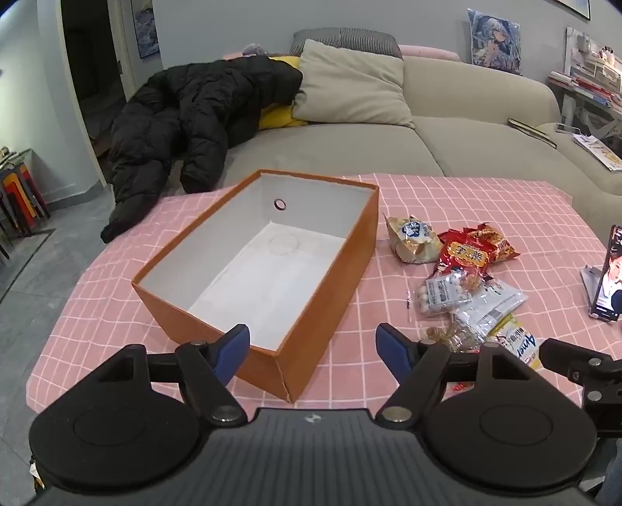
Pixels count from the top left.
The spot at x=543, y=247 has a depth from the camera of 0.436 meters.
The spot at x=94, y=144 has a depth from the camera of 2.190 meters.
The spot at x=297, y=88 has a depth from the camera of 0.846 meters.
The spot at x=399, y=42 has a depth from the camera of 1.087 meters.
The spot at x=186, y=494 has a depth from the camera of 0.035 meters.
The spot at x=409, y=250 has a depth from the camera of 0.398 meters.
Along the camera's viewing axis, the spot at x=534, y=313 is 0.335 meters out.
